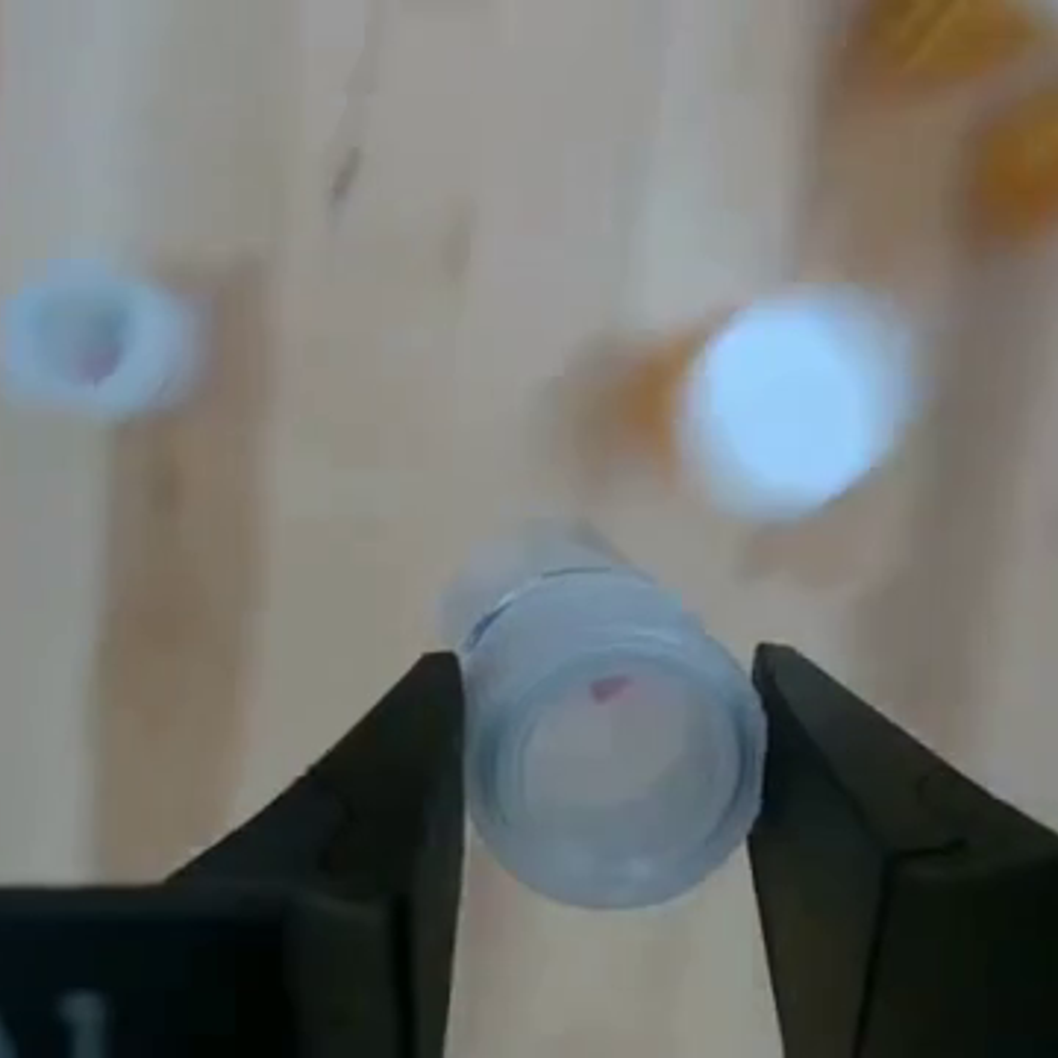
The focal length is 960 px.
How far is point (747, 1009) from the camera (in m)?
0.298
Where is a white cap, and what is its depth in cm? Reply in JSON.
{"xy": [800, 380], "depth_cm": 20.2}
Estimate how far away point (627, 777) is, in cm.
9.2
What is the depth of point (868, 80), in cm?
26.3
